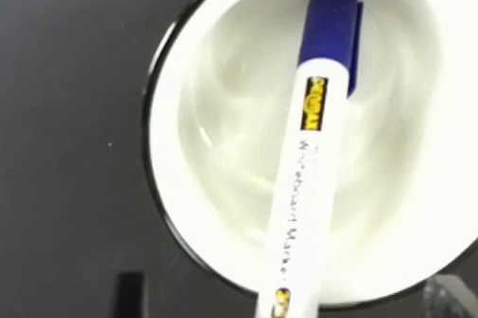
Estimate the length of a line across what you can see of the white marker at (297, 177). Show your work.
Physical size ~ 1.5 cm
Edges: (277, 174), (332, 183)
Apparent size = sqrt((332 - 277)**2 + (183 - 174)**2) = 56 px
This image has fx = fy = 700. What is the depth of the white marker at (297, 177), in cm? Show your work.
Distance = focal length * physical size / apparent size = 700 * 1.5 / 56 = 18.8 cm
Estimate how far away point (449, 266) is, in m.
0.178
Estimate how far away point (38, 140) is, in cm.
26.5
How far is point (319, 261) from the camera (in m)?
0.177
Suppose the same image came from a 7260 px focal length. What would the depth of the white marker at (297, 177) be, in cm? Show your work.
Distance = focal length * physical size / apparent size = 7260 * 1.5 / 56 = 194.5 cm
